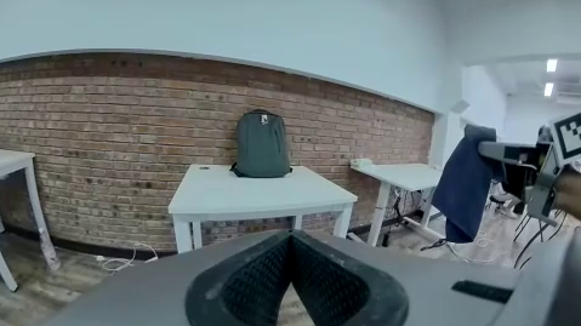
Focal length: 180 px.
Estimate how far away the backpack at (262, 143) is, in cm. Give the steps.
Real span ≈ 26.9 cm
Endpoints: (238, 143), (285, 143)
Apparent span = 285 - 238 = 47 px
Depth = focal length × real span / apparent span = 180 × 26.9 / 47 = 103.0 cm
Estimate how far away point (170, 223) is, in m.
1.089
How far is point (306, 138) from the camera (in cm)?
136.2
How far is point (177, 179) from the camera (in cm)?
107.6
